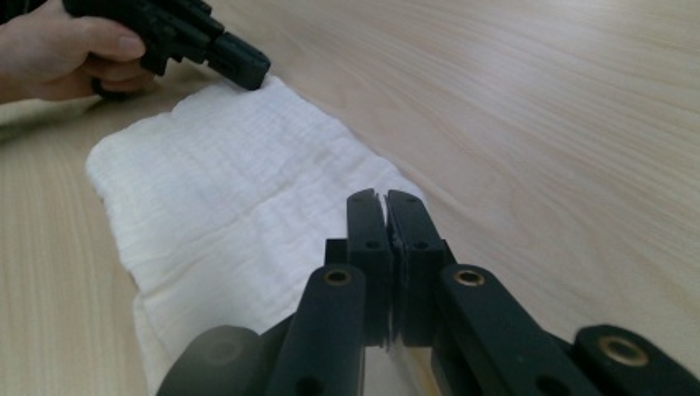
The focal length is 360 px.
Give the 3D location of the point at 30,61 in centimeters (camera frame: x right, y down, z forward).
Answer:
(-22.7, -9.7, 25.4)

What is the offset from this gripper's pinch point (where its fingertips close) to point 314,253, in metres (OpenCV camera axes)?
(-0.026, 0.021, 0.062)

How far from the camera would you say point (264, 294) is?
0.17 meters

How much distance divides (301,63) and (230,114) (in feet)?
0.23

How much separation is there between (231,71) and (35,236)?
0.17 metres

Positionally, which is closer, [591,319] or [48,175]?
[591,319]

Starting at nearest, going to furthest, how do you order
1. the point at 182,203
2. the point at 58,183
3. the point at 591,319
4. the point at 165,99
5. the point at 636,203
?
the point at 591,319 < the point at 636,203 < the point at 182,203 < the point at 58,183 < the point at 165,99

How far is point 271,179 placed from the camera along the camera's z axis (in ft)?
0.70

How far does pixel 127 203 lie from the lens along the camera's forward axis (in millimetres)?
228

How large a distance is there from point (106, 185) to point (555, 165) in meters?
0.28

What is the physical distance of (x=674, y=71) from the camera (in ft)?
0.66

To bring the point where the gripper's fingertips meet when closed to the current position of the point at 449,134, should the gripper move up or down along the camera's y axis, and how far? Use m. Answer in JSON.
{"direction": "up", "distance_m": 0.043}

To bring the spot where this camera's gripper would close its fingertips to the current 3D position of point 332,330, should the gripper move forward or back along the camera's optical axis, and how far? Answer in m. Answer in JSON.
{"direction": "back", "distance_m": 0.061}

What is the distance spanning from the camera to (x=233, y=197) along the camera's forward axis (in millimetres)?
211

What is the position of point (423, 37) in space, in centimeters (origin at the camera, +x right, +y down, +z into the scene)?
(5.7, -12.5, 27.8)

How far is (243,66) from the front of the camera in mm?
262

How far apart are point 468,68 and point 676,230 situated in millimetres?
149

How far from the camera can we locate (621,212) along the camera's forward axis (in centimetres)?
15.7

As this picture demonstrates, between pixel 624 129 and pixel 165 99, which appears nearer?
pixel 624 129

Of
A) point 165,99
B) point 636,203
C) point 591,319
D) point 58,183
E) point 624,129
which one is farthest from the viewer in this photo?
point 165,99

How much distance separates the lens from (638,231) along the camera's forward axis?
15.0cm

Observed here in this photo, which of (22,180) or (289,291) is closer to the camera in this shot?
(289,291)

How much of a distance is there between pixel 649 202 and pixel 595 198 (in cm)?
2.1

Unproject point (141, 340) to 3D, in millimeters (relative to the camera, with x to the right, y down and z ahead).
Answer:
(-96, 66, 165)

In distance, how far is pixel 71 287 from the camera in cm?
19.3

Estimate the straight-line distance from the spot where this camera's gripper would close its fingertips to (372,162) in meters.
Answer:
0.10

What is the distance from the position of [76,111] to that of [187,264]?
24.1cm
